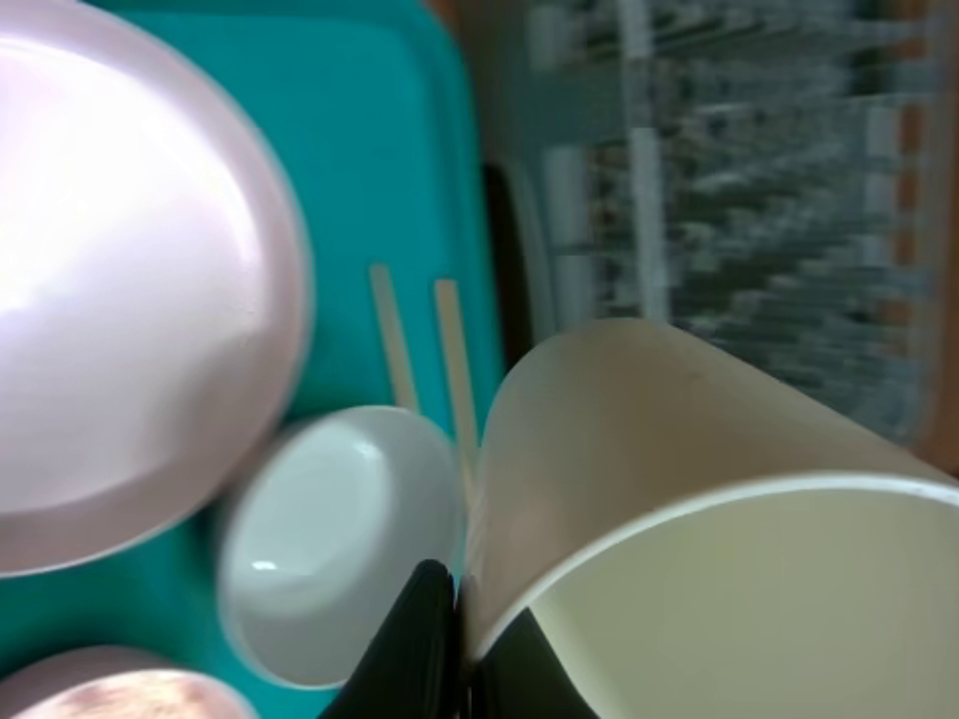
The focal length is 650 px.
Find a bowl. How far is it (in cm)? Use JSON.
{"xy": [346, 510], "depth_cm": 31.8}
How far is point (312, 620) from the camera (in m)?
0.300
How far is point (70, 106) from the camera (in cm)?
21.8
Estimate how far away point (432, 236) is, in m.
0.336
